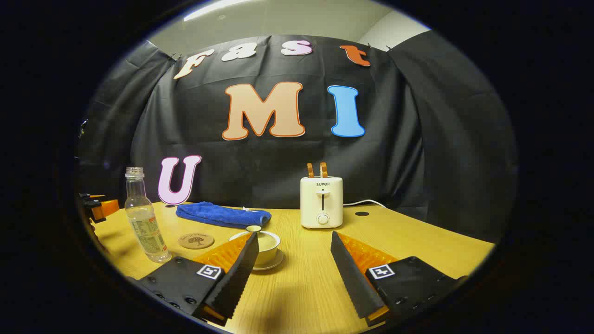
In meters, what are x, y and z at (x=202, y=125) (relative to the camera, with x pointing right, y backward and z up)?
(-0.506, -0.651, 0.277)

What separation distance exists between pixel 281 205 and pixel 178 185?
61.9cm

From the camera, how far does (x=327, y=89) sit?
674 mm

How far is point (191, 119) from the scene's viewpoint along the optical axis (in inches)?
25.38

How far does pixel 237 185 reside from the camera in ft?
2.287

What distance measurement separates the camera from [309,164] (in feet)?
1.835

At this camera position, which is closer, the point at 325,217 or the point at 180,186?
the point at 325,217

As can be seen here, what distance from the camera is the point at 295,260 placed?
25.3cm

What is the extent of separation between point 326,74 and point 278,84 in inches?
11.38

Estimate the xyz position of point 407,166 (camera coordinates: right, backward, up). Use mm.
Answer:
(638, -680, 26)

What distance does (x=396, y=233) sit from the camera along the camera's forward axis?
0.323 meters

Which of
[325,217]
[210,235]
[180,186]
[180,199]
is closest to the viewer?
[210,235]

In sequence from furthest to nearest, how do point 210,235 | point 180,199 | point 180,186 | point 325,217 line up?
point 180,186, point 180,199, point 325,217, point 210,235

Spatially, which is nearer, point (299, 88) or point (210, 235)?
point (210, 235)

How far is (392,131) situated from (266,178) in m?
0.741

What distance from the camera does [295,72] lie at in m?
0.655

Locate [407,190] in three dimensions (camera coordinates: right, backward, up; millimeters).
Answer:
(659, -698, -136)

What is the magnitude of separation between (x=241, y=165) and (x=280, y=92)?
45.6cm

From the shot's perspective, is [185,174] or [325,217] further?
[185,174]

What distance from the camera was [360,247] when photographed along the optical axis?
101 millimetres

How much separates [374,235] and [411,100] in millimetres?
928

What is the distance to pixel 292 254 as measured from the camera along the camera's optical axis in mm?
282

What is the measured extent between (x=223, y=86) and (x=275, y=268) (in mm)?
918
